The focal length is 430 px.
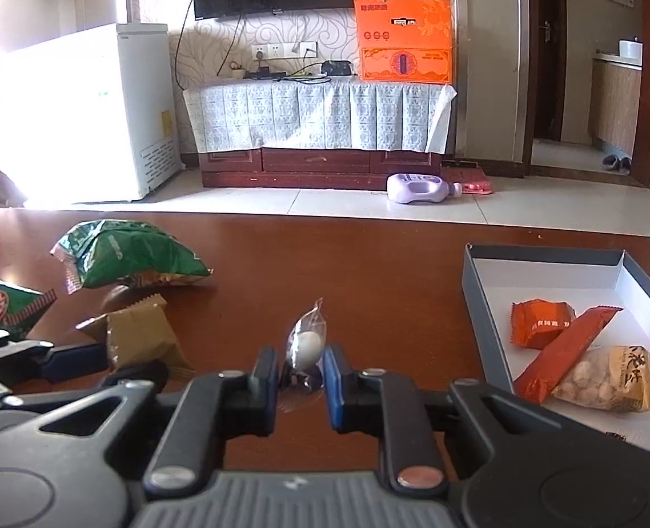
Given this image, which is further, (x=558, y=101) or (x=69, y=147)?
(x=558, y=101)

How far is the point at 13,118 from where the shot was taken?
172.8 cm

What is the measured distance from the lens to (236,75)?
2151 mm

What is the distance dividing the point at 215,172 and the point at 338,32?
0.977m

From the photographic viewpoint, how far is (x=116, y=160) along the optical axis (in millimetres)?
1808

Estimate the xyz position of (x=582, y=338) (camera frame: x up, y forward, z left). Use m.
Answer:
(-0.051, 0.250, -0.177)

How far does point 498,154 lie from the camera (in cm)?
214.1

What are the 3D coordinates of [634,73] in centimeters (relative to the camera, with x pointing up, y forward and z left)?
(131.4, 217.8, -222.3)

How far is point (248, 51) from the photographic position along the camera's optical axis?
208.9cm

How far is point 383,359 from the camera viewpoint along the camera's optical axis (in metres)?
0.300

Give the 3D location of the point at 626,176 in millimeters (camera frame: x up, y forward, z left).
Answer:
(564, 2270, -2029)

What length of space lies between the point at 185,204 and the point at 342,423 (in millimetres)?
1917

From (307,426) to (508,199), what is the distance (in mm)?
1871

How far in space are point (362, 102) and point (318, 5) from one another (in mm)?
644

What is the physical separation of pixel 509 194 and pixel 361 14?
1087mm

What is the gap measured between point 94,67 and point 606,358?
2.051 metres

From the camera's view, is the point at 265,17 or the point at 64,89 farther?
the point at 265,17

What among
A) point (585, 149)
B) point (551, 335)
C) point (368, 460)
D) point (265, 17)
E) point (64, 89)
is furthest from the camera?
point (585, 149)

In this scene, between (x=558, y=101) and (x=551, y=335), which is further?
(x=558, y=101)

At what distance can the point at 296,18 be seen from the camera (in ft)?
6.472

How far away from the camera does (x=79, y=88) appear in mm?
1630

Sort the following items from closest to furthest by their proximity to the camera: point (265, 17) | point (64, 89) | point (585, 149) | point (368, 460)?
1. point (368, 460)
2. point (64, 89)
3. point (265, 17)
4. point (585, 149)

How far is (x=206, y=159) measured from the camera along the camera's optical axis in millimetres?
2008
